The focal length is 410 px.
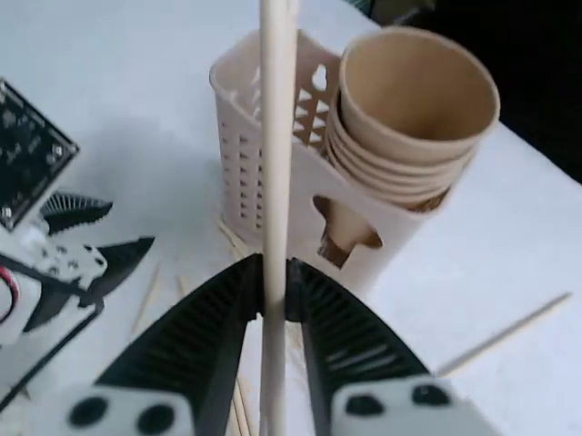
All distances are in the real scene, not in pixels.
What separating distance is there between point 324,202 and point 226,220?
13.2 cm

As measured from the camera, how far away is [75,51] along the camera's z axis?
0.440 m

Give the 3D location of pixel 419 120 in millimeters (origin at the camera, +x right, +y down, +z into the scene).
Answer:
(70, -58, 241)

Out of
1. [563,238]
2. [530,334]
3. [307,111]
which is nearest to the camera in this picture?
[307,111]

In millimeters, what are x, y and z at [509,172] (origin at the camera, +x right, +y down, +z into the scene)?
(219, -48, 431)

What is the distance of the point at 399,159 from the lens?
184 millimetres

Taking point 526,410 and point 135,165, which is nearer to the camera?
point 526,410

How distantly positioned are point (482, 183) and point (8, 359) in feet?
1.424

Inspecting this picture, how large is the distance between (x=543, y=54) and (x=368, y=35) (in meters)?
0.467

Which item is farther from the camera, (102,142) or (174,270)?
(102,142)

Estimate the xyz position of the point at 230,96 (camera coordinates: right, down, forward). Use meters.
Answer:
(-0.038, -0.067, 0.226)

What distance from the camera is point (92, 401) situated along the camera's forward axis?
0.241 ft

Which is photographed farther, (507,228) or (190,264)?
(507,228)

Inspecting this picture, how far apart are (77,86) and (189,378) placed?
423 millimetres

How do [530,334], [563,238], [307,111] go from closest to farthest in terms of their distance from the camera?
1. [307,111]
2. [530,334]
3. [563,238]

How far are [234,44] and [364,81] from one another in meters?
0.307

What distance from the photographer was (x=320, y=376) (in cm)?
8.7

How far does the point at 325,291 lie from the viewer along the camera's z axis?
0.118m

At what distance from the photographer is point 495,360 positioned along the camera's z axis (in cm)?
32.9

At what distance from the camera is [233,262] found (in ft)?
1.130

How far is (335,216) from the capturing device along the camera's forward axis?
0.252 m

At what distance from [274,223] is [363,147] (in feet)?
0.291

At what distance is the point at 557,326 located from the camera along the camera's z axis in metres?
0.349
